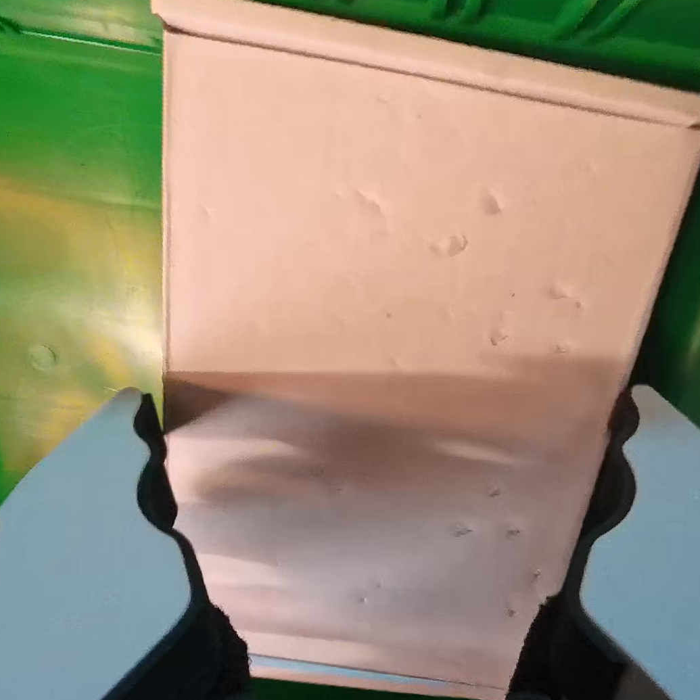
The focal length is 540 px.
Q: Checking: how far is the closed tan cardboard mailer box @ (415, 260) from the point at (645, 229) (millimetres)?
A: 46 millimetres
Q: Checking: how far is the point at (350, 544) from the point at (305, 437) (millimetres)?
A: 31 millimetres
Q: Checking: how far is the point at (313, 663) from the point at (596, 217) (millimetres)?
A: 134 millimetres
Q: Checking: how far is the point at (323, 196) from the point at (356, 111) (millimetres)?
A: 16 millimetres
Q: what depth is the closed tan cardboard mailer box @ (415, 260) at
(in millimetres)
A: 114 millimetres
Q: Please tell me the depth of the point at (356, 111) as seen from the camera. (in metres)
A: 0.107 metres
